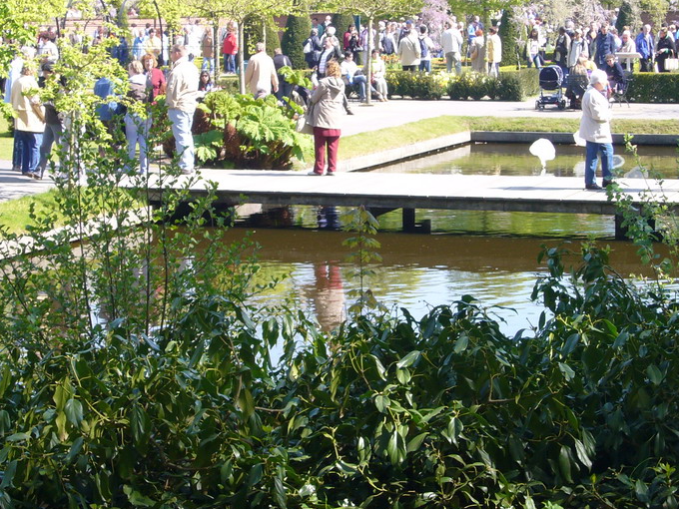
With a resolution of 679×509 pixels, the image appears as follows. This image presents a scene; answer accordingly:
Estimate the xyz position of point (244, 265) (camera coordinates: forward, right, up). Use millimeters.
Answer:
(6395, -491, -59)

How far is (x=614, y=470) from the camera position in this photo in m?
5.21

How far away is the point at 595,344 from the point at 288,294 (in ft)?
20.3

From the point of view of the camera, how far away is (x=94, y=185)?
267 inches

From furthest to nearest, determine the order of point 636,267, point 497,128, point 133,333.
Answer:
point 497,128, point 636,267, point 133,333

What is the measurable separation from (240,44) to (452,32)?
24.0ft

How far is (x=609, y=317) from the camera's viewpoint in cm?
567

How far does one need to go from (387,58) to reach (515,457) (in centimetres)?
3735

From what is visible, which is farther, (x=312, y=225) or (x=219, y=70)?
(x=219, y=70)

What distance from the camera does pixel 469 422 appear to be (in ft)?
16.7

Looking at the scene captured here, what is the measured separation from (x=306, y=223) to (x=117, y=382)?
11.3 metres

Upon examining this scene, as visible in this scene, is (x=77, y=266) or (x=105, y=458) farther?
(x=77, y=266)

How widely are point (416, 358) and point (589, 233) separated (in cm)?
1021

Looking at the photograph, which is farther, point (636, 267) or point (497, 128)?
point (497, 128)

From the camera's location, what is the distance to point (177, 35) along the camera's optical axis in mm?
40877

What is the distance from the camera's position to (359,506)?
4973mm

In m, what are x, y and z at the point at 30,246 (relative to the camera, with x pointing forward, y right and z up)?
(6.92, -1.72, 0.05)

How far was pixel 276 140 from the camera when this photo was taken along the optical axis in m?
17.9

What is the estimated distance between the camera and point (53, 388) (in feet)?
16.2

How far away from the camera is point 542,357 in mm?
5421

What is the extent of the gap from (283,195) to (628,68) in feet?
68.7

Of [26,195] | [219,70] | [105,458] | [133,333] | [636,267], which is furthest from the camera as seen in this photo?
[219,70]

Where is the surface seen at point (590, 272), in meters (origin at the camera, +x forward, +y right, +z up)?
(6.04, 1.22, -0.09)
